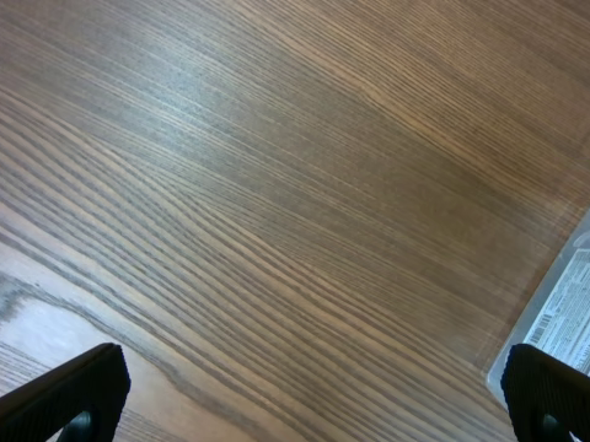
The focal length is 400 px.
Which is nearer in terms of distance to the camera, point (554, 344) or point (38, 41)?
point (554, 344)

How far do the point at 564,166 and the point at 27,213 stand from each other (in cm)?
38.3

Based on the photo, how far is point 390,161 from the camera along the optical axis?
28.2cm

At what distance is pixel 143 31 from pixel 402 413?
0.33m

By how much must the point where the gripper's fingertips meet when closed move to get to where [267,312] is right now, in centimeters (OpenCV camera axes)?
(-2.4, 3.1, 18.8)

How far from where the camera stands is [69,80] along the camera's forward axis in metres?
0.28

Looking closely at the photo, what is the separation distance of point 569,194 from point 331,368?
0.22 metres

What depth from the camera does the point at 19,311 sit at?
0.28m

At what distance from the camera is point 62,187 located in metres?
0.28

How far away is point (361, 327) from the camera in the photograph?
0.28 metres

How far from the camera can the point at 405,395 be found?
286 millimetres

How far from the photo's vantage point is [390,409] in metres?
0.29

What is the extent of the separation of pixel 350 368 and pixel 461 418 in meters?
0.09

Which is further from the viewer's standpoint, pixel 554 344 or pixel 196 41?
pixel 196 41

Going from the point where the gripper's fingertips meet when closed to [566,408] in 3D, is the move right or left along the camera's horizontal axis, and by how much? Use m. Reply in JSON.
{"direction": "right", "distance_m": 0.045}

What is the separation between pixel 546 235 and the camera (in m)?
0.28

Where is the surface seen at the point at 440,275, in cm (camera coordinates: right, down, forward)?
(10.6, 4.0, 28.4)

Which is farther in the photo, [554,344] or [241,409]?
[241,409]

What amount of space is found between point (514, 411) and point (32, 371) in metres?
0.31

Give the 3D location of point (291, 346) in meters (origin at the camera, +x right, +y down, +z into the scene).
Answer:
(-0.002, 0.090, 0.284)

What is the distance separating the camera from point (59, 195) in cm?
27.9

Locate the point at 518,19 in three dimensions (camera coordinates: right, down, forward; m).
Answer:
(0.164, -0.149, 0.282)

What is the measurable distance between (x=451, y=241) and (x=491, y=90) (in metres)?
0.11

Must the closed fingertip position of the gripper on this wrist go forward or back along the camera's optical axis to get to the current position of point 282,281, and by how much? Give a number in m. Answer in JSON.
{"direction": "forward", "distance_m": 0.188}

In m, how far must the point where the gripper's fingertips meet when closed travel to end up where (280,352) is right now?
0.20
